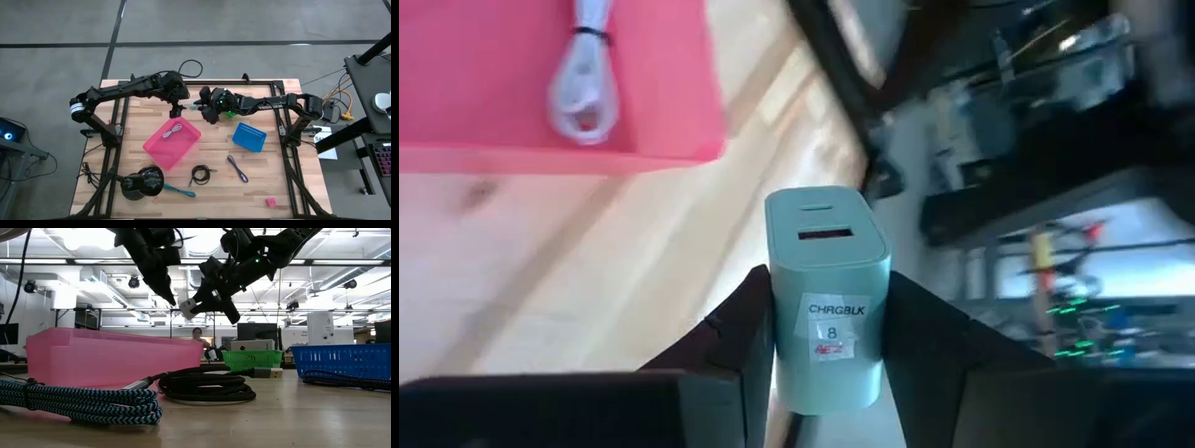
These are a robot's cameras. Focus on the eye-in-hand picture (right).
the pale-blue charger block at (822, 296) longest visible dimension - 0.056 meters
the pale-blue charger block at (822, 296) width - 0.024 meters
